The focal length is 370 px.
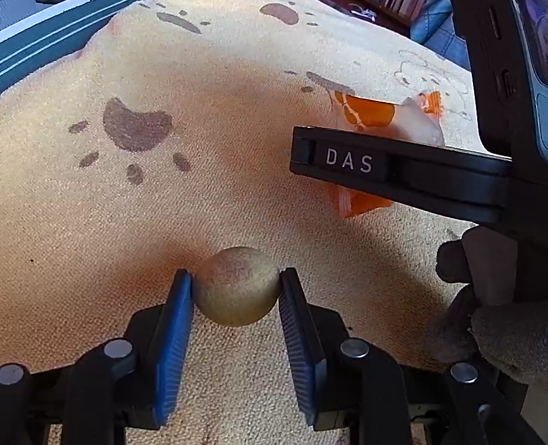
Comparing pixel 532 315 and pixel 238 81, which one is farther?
pixel 238 81

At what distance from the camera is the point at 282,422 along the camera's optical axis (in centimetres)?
12.1

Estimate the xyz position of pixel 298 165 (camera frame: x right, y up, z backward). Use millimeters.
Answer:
(10, 22, -144)

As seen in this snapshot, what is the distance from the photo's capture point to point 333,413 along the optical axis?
68mm

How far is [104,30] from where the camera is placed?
8.69 inches

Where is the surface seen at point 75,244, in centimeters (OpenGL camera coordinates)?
(-8.1, -1.1, -13.5)

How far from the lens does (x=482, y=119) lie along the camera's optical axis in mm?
102

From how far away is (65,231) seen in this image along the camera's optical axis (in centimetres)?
13.7

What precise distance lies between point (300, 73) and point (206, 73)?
7.9cm

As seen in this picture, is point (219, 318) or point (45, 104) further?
point (45, 104)

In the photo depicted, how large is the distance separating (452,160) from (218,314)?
86 mm

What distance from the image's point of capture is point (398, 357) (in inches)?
6.00

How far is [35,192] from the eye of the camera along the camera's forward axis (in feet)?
0.461

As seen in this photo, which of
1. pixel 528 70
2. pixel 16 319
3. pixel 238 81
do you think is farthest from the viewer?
pixel 238 81

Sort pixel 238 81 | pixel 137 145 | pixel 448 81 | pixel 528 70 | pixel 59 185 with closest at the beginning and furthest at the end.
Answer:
1. pixel 528 70
2. pixel 59 185
3. pixel 137 145
4. pixel 238 81
5. pixel 448 81

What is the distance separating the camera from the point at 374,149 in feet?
0.383

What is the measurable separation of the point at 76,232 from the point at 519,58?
6.90 inches

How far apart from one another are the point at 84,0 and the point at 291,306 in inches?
14.98

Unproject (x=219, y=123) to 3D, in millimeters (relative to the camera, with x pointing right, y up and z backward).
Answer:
(-31, 58, -207)

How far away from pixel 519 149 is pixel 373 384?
0.246 feet

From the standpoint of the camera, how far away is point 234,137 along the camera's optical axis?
204 mm

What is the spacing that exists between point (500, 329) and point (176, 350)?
0.104m

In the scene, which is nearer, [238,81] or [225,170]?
[225,170]
